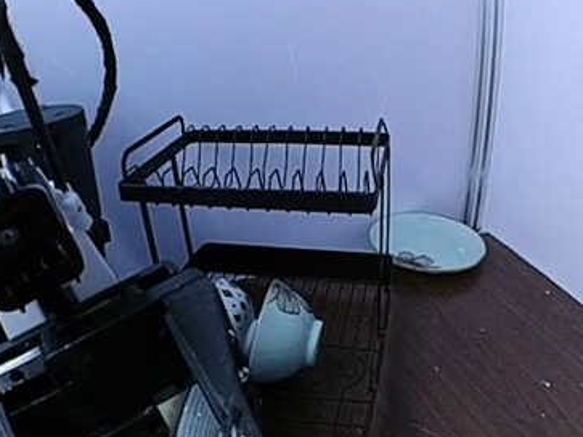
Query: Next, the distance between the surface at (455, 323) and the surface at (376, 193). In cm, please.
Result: 30.8 cm.
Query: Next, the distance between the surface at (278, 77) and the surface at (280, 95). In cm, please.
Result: 2.7 cm.
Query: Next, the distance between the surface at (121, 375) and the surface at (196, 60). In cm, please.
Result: 60.8 cm.
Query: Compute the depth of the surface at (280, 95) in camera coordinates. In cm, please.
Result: 80.0 cm.
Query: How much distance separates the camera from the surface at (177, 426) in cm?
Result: 46.1 cm.
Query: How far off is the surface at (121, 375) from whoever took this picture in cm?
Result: 20.1 cm.
